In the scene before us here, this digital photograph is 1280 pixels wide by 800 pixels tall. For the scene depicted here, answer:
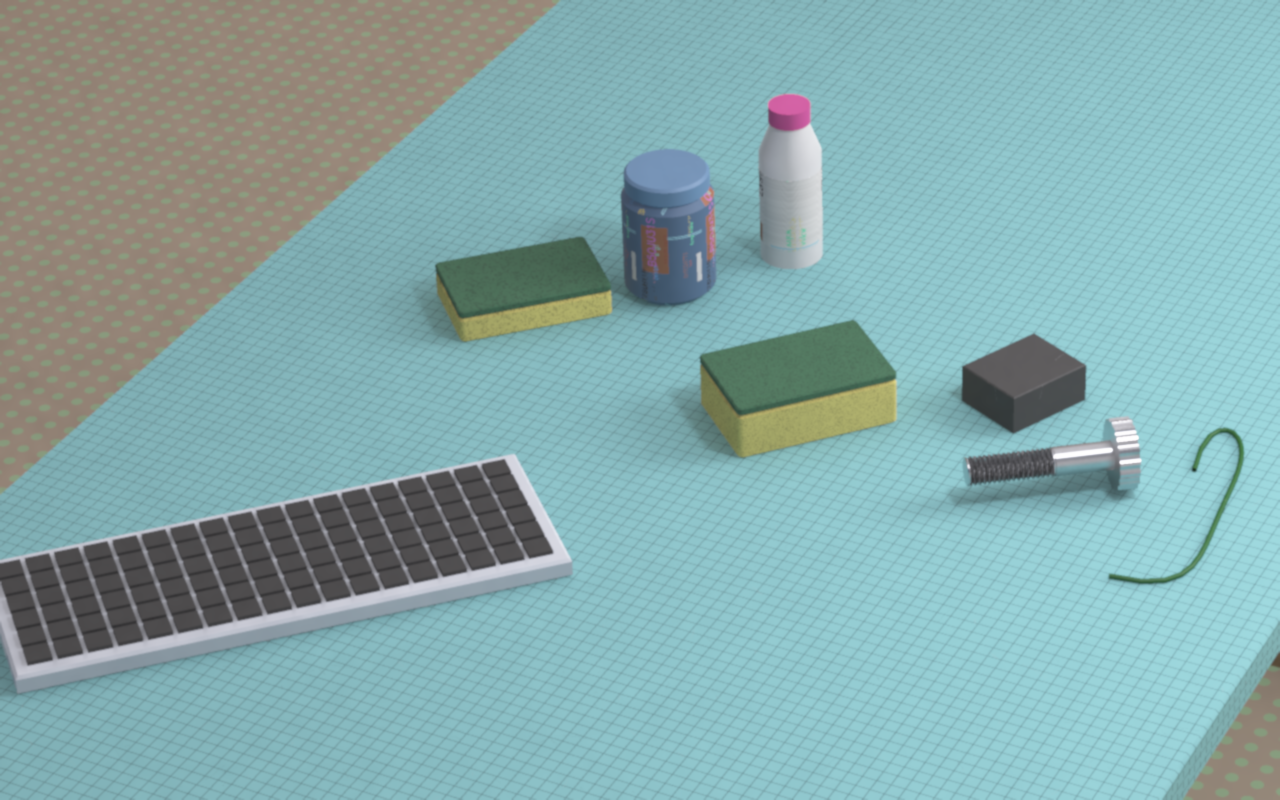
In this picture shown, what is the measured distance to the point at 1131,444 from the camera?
2.619 metres

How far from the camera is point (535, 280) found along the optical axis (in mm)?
2843

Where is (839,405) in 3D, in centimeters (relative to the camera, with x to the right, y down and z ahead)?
(13.3, 0.4, 269.8)

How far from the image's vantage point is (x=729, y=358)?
8.933 feet

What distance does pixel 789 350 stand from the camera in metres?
2.728

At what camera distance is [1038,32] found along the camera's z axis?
317.7 cm

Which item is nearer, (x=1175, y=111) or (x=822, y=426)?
(x=822, y=426)

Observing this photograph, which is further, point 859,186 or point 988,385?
point 859,186

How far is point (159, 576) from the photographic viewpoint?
257.5 centimetres

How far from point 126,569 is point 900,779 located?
52.6 cm

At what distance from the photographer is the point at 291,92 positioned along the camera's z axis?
191.21 inches

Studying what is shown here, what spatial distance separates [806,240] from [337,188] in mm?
1843

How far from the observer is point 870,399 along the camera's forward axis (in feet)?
8.871

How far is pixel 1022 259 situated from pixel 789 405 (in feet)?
0.953

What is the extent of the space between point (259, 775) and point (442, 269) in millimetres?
542

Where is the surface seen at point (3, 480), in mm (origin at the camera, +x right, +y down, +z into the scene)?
(-656, 83, 4184)

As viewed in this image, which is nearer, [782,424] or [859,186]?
[782,424]

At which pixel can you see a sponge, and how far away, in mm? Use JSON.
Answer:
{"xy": [523, 288], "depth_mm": 2835}
